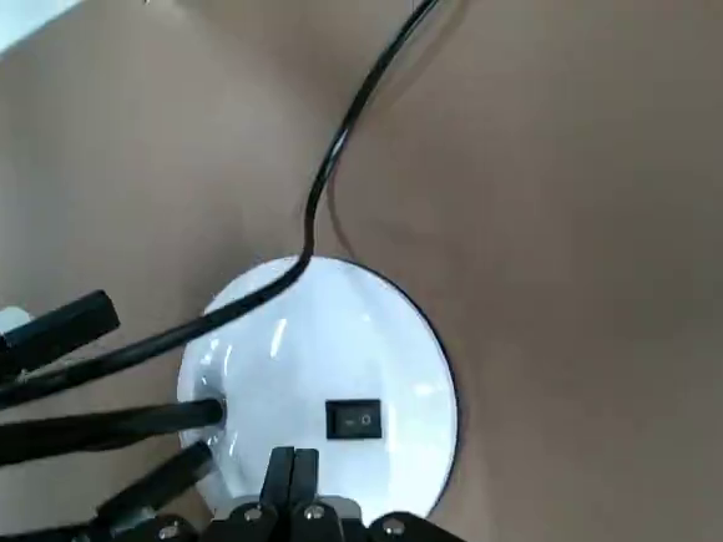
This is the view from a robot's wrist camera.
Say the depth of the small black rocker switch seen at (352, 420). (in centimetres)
Around 19.9 centimetres.
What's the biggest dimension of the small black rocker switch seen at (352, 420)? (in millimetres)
Around 22 millimetres.
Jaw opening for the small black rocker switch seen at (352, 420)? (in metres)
Around 0.016 metres.
